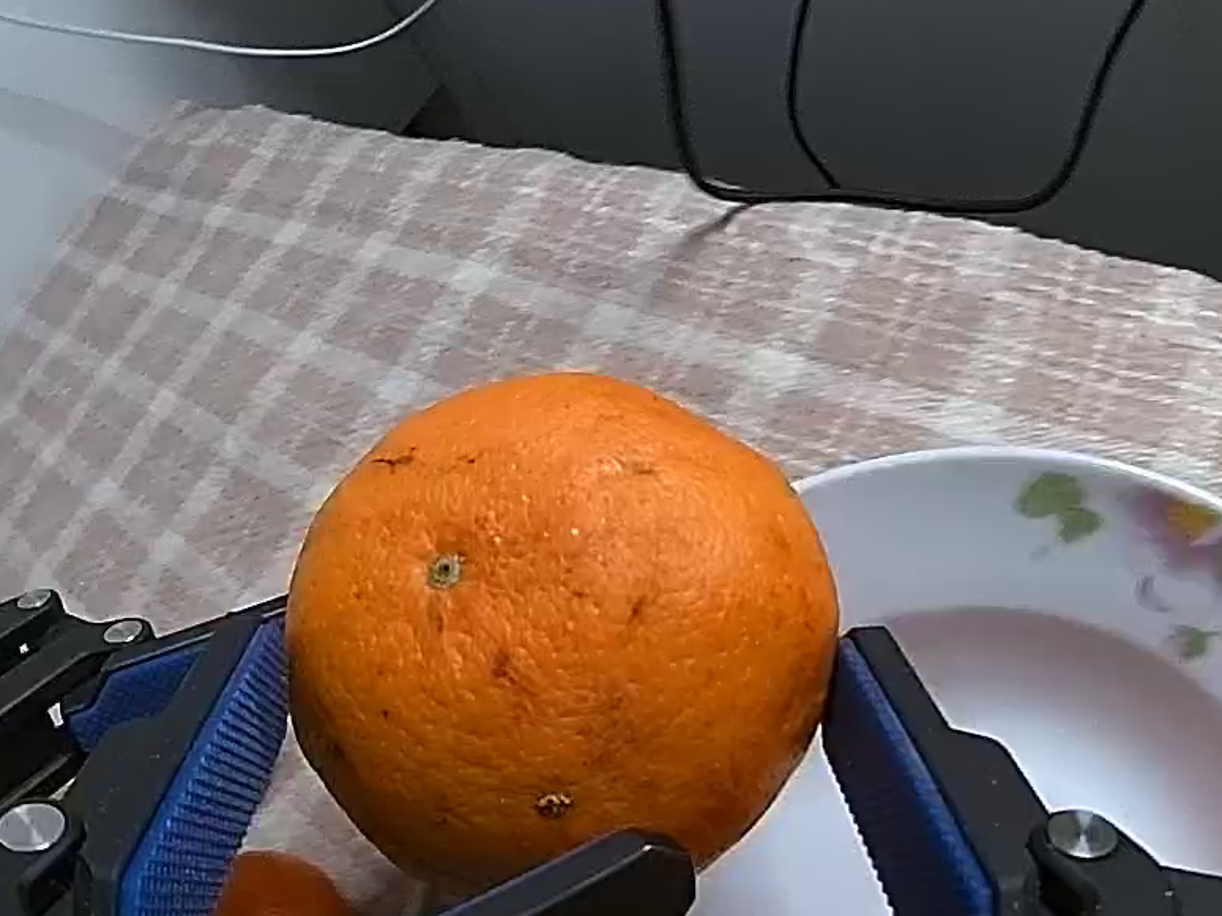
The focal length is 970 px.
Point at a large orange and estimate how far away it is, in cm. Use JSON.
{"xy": [558, 618], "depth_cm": 10.1}
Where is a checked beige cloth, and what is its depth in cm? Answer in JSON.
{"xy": [243, 227], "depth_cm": 35.9}
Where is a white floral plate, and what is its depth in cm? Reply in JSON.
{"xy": [1172, 669], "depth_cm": 13.4}
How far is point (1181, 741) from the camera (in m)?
0.13
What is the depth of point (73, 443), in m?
0.34
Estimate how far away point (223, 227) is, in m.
0.37
